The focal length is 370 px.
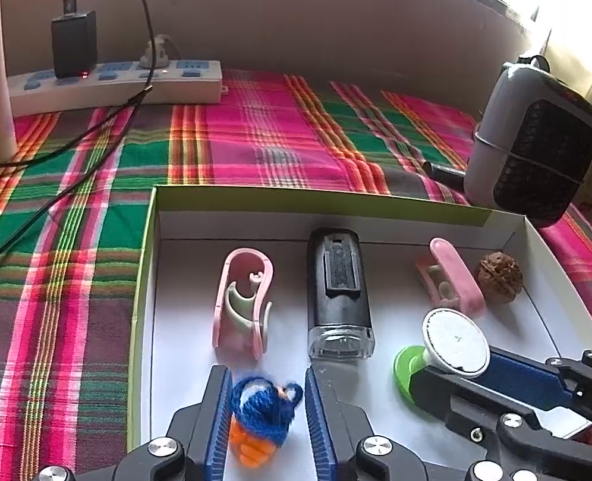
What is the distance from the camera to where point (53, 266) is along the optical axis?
0.157m

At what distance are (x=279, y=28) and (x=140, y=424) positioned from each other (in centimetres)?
50.0

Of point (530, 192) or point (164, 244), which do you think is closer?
point (164, 244)

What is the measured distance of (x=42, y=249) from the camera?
0.163 metres

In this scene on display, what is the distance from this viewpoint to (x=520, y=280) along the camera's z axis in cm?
18.9

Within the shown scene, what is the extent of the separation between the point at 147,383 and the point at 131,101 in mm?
247

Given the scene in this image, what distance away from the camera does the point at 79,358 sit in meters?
0.127

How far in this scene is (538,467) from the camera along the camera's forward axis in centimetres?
7.3

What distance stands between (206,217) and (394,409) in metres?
0.126

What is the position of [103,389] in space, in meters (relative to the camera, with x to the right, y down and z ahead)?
(-0.075, 0.057, 0.121)

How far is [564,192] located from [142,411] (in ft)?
1.112

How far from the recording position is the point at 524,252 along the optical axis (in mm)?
223

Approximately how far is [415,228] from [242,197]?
0.345 feet

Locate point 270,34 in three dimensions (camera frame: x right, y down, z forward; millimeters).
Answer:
(-30, -287, 452)

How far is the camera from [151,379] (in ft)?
0.416

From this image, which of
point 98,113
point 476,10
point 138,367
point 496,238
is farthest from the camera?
point 476,10

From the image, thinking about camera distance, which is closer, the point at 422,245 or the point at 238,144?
the point at 422,245

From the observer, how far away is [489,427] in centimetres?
9.3

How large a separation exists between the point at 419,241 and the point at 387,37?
417 millimetres

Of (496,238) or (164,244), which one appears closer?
(164,244)

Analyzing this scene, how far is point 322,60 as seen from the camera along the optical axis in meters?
0.494

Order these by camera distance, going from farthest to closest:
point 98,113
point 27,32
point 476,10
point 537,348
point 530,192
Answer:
point 476,10
point 27,32
point 98,113
point 530,192
point 537,348

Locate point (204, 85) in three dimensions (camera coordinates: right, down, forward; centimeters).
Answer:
(-8.3, -14.7, 31.5)
